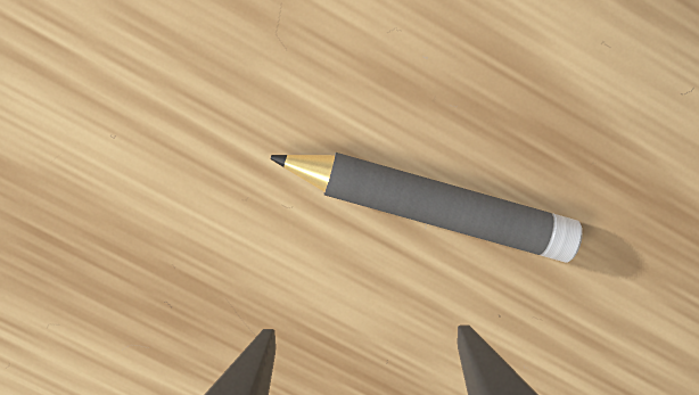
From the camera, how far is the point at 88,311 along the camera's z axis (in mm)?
285

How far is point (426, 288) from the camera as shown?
0.913 ft

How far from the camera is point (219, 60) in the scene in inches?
9.93

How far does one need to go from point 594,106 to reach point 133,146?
0.160 meters

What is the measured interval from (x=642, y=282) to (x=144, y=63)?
194mm

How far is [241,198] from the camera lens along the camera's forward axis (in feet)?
0.881

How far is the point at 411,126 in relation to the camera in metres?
0.258

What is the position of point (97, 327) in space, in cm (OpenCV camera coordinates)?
(-9.7, 5.0, 28.7)

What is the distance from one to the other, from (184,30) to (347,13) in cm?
5.5

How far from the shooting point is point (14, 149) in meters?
0.264

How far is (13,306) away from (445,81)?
183mm

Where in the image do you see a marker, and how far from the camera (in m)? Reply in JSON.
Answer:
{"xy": [438, 204], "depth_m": 0.251}

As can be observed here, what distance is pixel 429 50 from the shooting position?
0.818 ft

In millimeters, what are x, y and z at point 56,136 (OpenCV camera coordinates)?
(-103, -22, 262)

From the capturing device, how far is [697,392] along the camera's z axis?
0.951 ft
